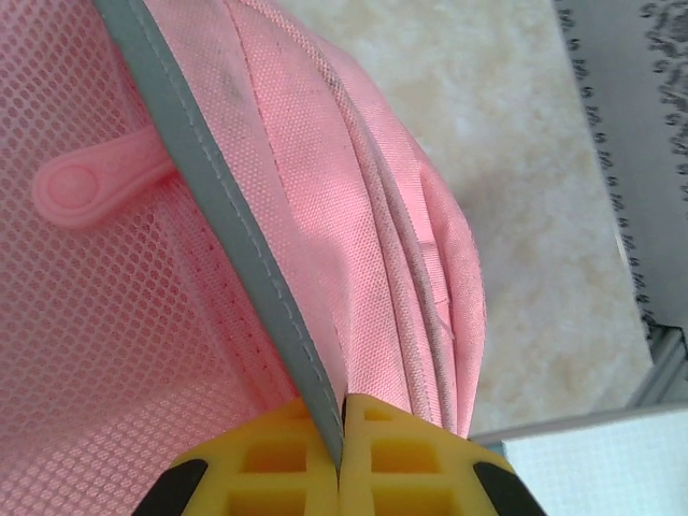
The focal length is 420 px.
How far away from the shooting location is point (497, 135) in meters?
0.377

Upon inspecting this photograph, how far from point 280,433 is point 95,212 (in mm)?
75

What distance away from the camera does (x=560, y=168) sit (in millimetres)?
428

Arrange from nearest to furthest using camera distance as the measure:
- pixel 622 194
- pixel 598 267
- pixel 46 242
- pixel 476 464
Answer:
pixel 476 464, pixel 46 242, pixel 598 267, pixel 622 194

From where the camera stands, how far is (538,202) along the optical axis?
1.338 feet

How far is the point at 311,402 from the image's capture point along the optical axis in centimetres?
7.4

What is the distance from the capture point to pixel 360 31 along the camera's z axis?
30.0cm

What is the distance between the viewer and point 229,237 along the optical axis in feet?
0.239

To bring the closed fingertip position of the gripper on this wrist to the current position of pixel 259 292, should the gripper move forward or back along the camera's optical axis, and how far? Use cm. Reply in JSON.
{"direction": "back", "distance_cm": 2.1}

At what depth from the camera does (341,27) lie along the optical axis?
292 millimetres

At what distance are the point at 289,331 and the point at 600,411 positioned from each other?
518mm

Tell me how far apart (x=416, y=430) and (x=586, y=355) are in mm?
460

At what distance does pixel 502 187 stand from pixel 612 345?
25.2cm

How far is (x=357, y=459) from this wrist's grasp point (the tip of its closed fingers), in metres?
0.029

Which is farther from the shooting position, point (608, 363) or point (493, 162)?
point (608, 363)

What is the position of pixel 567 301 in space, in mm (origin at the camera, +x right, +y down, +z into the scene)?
(237, 41, 432)

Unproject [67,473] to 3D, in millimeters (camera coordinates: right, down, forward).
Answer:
(-66, 52, 102)

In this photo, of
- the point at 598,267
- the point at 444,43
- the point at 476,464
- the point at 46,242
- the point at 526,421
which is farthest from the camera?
the point at 598,267

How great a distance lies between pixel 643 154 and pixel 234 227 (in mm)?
595

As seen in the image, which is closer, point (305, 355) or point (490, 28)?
point (305, 355)

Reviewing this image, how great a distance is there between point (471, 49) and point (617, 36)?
0.237 m

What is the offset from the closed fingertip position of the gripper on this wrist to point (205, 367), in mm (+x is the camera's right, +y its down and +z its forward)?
(-36, -6, 19)

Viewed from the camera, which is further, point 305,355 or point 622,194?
point 622,194

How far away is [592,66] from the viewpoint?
19.69 inches

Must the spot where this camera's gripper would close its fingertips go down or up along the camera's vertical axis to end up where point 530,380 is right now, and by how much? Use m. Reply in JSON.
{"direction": "down", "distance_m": 0.078}

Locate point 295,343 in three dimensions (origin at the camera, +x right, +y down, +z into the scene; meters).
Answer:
(-0.007, 0.014, 0.074)

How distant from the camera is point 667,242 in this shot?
532mm
